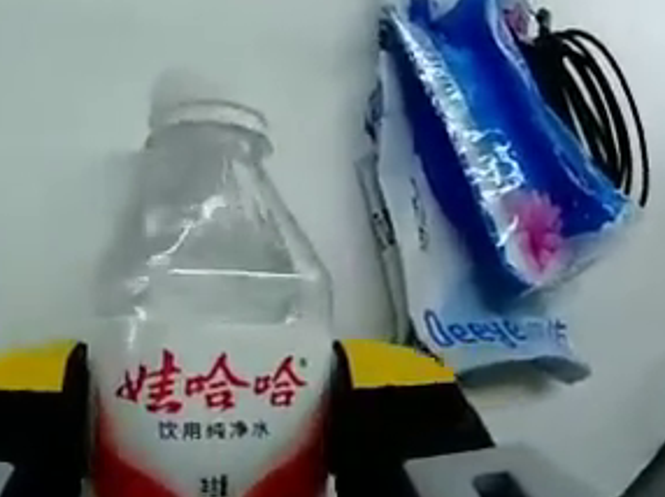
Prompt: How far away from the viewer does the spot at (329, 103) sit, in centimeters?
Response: 18.6 cm

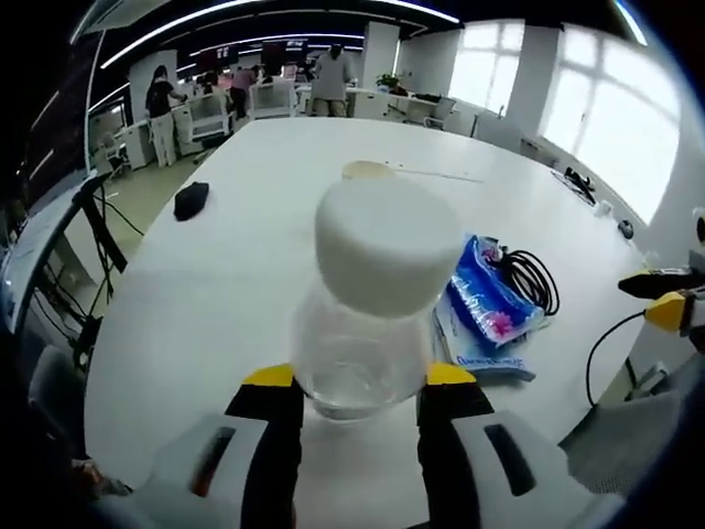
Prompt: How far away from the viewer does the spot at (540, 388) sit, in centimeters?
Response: 17.3 cm

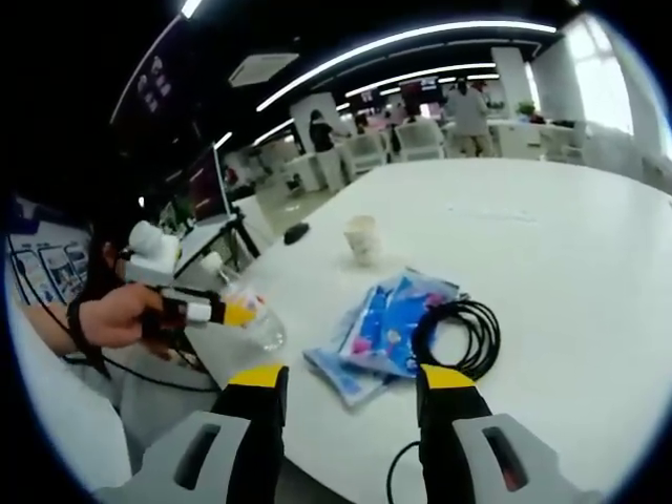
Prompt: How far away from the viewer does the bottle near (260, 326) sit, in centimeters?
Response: 29.3 cm

